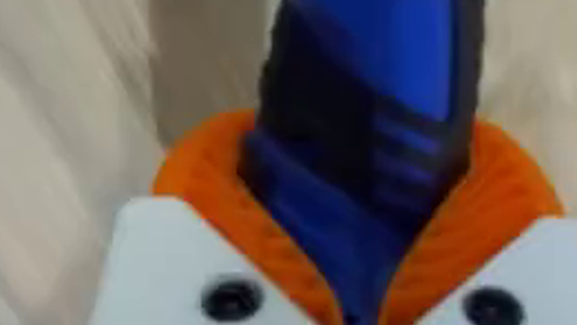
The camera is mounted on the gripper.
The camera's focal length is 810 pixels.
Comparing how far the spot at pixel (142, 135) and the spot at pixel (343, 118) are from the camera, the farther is the spot at pixel (142, 135).
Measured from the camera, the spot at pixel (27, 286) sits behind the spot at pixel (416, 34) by 23.1 cm.
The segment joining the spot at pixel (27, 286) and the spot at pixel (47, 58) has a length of 10.9 cm.
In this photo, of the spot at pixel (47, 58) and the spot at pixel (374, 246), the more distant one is the spot at pixel (47, 58).
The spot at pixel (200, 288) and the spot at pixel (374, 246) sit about 4.9 cm from each other.
